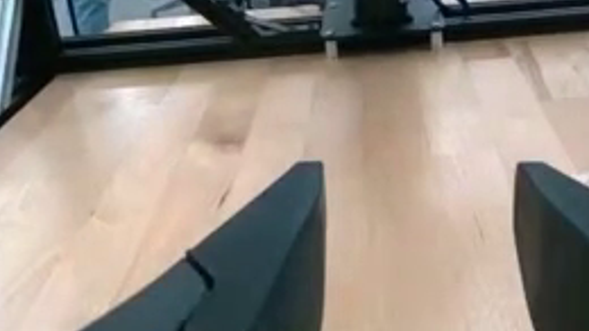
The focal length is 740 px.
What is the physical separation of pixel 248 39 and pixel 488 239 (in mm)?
408

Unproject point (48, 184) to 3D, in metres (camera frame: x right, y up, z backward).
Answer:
(-0.179, -0.012, -0.564)

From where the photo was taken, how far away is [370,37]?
72.6cm

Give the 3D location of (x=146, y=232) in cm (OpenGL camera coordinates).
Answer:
(-9.3, -4.0, -48.6)

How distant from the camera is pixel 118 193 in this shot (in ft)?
1.77

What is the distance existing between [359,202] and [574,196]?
15.42 inches

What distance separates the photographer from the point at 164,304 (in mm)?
67

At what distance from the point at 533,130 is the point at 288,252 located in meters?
0.50

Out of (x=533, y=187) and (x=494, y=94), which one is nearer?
(x=533, y=187)

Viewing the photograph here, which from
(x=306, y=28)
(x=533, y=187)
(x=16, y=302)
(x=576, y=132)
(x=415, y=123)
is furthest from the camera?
(x=306, y=28)

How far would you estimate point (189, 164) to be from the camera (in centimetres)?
56.4

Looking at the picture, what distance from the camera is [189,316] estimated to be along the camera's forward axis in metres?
0.07

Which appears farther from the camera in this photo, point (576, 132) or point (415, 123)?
point (415, 123)

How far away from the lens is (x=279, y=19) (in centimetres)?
79.8

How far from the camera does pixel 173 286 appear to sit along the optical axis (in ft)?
0.23

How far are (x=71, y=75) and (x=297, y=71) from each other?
24.6cm

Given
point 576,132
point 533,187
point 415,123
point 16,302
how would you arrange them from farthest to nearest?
1. point 415,123
2. point 576,132
3. point 16,302
4. point 533,187

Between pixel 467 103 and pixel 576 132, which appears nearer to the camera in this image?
pixel 576 132

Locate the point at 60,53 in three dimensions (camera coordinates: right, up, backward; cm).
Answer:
(-24.6, 12.1, -79.4)

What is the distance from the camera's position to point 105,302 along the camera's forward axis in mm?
426

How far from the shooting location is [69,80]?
77.3 cm

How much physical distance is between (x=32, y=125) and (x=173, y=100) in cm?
12.4

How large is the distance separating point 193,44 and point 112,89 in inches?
3.81
